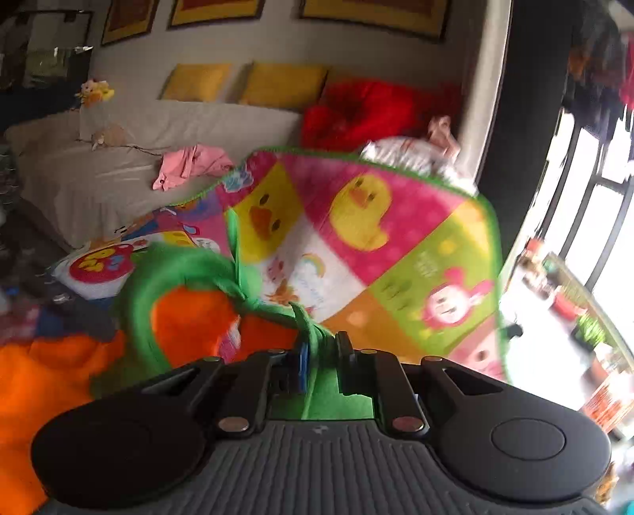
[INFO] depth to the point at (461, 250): 451 millimeters
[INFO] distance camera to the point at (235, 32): 1166 millimeters
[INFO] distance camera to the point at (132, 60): 1360 millimeters
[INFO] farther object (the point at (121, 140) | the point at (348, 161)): The point at (121, 140)
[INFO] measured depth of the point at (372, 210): 483 millimeters
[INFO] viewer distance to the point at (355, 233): 503 millimeters
